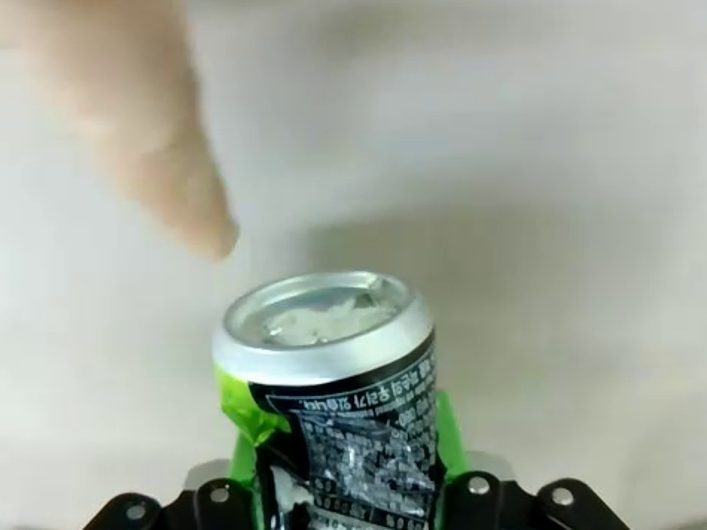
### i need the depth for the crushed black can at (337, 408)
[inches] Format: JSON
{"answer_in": 4.2}

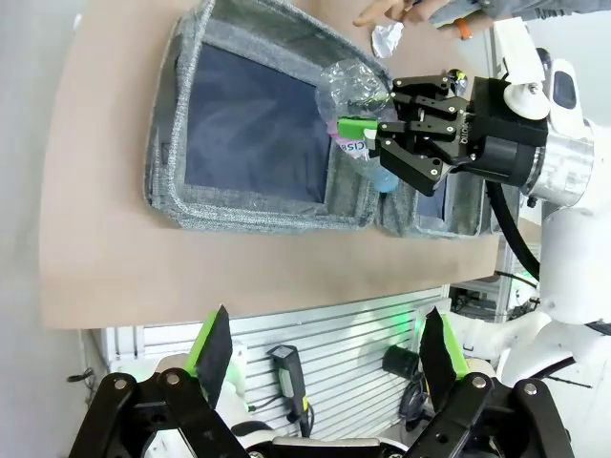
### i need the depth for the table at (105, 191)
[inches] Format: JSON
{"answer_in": 11.5}

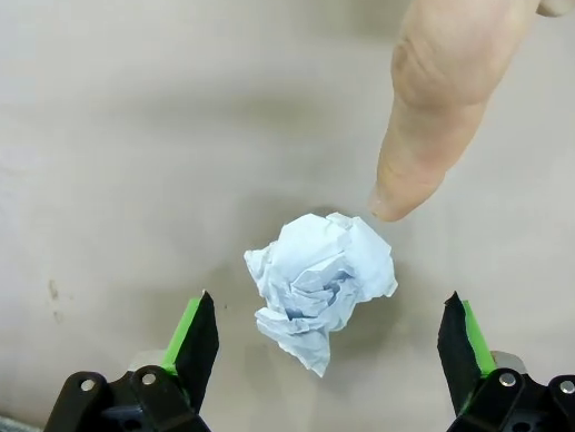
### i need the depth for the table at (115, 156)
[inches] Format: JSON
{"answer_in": 6.5}

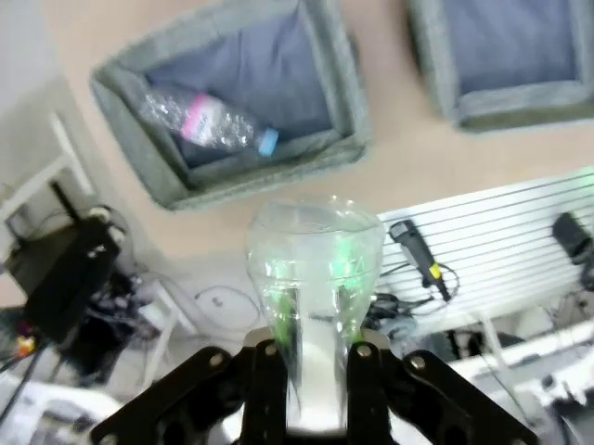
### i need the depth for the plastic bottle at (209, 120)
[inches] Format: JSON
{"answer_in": 14.4}

